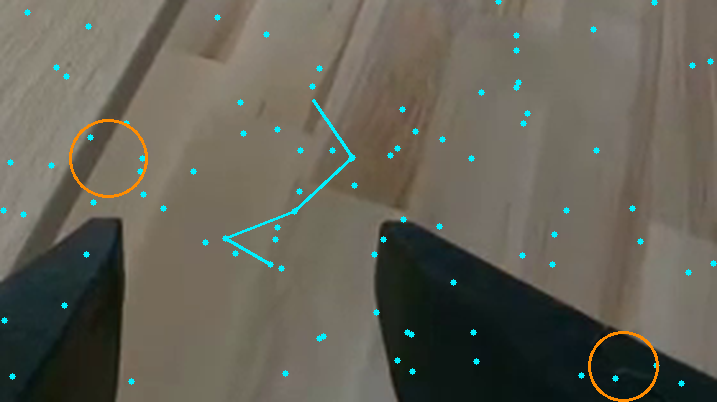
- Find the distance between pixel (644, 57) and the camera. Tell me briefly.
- It's roughly 398 millimeters from the lens.
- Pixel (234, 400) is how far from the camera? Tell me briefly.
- I'd estimate 289 millimeters.
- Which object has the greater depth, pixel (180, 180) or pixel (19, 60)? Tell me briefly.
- Pixel (180, 180) sits farther back.
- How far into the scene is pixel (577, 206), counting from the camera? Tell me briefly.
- Around 351 millimeters.
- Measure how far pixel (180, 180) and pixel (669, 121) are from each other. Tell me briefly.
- ~208 millimeters
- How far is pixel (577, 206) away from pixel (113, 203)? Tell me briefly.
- That's roughly 182 millimeters.
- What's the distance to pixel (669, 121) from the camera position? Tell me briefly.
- Approximately 381 millimeters.
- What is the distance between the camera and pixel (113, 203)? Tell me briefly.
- Maybe 316 millimeters.
